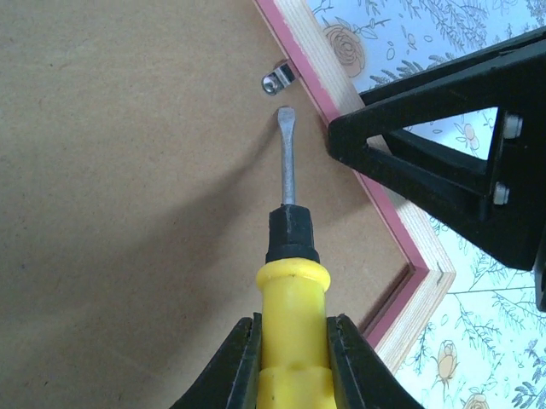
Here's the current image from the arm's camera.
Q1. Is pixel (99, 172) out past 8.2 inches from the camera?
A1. no

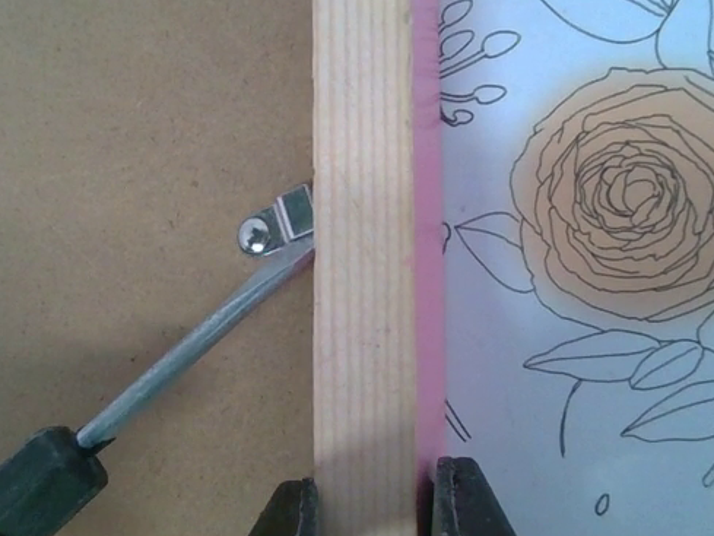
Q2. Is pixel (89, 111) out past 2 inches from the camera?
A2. yes

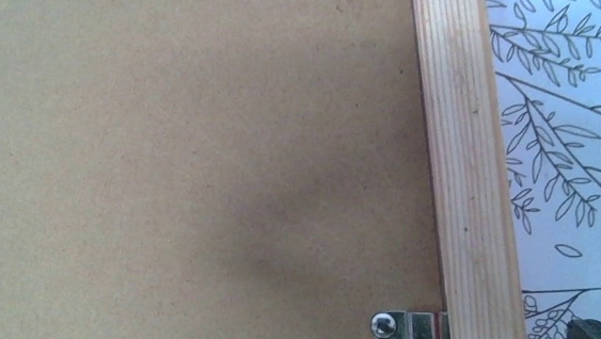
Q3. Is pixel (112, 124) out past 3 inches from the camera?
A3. yes

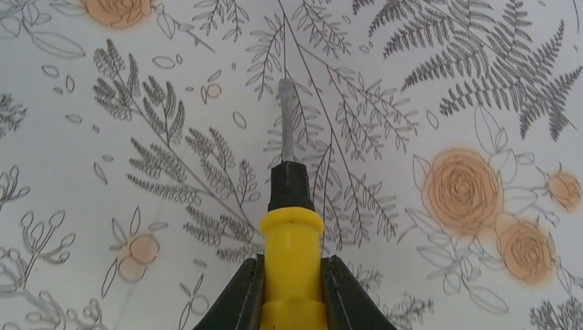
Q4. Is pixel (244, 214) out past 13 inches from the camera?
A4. no

